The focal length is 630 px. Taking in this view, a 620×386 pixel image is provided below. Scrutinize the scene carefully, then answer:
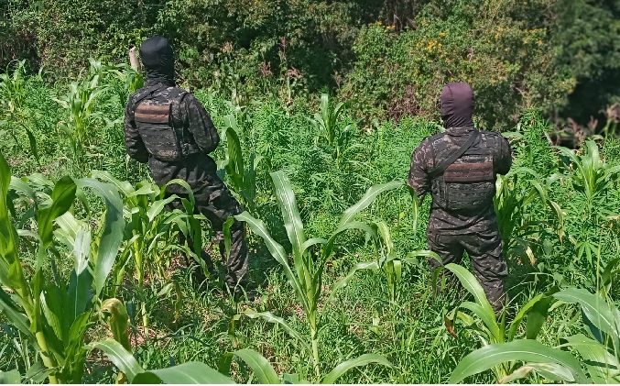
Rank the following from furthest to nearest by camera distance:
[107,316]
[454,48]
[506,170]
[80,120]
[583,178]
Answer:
[454,48] > [80,120] > [583,178] > [506,170] > [107,316]

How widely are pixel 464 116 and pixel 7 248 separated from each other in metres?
2.36

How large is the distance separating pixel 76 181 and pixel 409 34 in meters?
10.7

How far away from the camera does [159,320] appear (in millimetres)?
3791

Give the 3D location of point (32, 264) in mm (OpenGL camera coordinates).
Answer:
(-1881, -484, -4281)

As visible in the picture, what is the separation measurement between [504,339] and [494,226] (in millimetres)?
946

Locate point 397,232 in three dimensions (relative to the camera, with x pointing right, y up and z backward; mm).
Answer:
(645, -289, -4633)

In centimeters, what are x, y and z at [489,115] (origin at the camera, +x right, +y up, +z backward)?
(332, 142, -1170)

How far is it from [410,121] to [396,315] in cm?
455

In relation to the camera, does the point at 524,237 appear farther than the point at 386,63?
No

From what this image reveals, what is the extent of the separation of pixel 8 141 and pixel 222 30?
6.05m

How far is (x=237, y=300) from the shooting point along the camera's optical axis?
4.04 m

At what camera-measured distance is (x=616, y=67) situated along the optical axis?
16969 millimetres

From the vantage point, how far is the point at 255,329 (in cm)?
358

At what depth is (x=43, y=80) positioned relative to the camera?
34.4 feet

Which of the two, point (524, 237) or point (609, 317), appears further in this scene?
point (524, 237)

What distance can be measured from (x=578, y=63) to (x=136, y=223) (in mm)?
15969

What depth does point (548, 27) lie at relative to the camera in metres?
14.6

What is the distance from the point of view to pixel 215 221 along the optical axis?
417 cm

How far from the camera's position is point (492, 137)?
352 cm

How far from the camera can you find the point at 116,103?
24.5 feet

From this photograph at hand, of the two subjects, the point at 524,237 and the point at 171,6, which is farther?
the point at 171,6

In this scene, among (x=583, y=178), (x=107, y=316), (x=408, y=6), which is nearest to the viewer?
(x=107, y=316)
